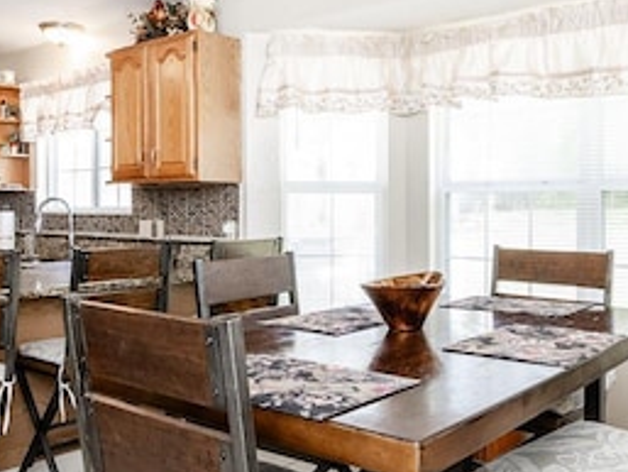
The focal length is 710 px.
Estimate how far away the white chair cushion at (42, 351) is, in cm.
284.2
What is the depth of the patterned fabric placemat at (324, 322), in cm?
217.6
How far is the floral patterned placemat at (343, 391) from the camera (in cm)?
143.9
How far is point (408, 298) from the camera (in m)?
1.987
